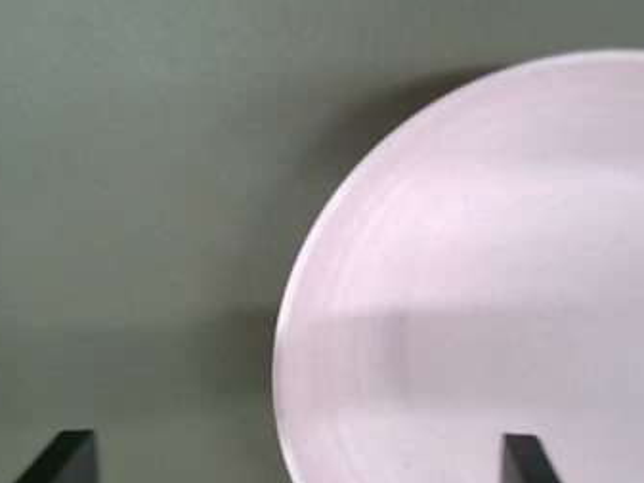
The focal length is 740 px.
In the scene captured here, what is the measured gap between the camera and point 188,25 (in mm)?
236

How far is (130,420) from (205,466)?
0.032 meters

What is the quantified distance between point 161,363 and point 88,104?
93 millimetres

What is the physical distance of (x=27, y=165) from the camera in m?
0.249

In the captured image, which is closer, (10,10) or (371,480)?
(10,10)

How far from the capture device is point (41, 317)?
26.2 centimetres

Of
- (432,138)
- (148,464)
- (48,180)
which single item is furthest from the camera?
(148,464)

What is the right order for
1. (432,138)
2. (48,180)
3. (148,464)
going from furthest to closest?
(148,464), (48,180), (432,138)

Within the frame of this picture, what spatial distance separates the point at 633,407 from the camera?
0.258 m

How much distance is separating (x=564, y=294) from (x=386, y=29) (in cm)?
10.7

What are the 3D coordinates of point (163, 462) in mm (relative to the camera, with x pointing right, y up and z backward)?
(-57, -80, -274)

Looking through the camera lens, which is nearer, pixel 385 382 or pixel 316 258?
pixel 316 258

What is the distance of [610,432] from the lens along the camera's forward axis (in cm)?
26.0

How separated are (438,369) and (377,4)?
4.89 inches

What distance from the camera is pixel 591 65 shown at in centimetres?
21.7

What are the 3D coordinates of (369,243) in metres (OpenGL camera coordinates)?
(0.016, 0.000, -0.241)

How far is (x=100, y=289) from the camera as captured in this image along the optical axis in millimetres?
259

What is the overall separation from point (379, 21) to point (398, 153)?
45mm

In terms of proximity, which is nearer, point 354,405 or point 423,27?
point 423,27

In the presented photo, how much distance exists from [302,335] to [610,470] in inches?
4.84

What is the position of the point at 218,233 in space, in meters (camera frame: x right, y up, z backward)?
(-0.035, 0.003, -0.253)

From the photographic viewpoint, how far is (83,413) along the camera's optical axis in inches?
10.65

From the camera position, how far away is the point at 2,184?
0.824 ft
